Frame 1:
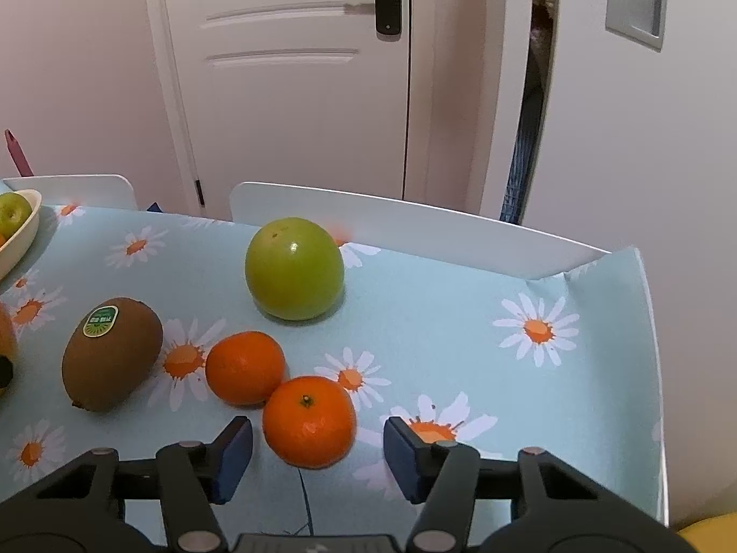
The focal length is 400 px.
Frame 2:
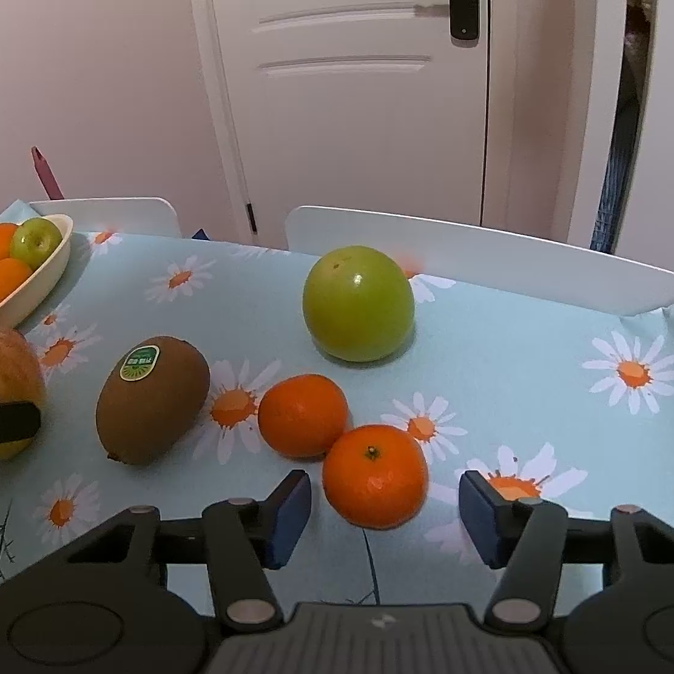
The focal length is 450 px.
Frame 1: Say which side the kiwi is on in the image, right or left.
left
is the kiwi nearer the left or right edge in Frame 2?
left
